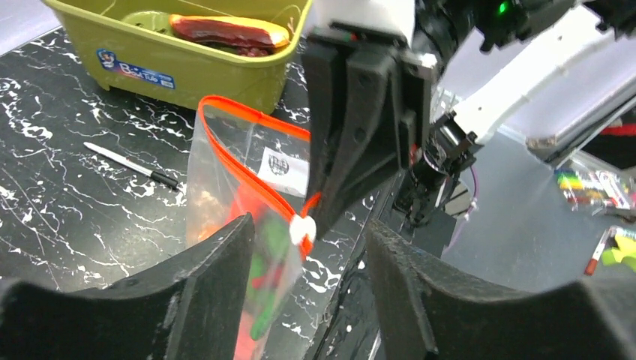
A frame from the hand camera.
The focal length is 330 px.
> Work out whether point x=450, y=183 or the thin pen near x=131, y=165 is the more distant one.
Point x=450, y=183
> Tell me the distance between the camera and point x=378, y=341. (Unit: centimeters)
44 centimeters
> Which sits in front relative to the camera, point x=28, y=24 or point x=579, y=157?
Point x=28, y=24
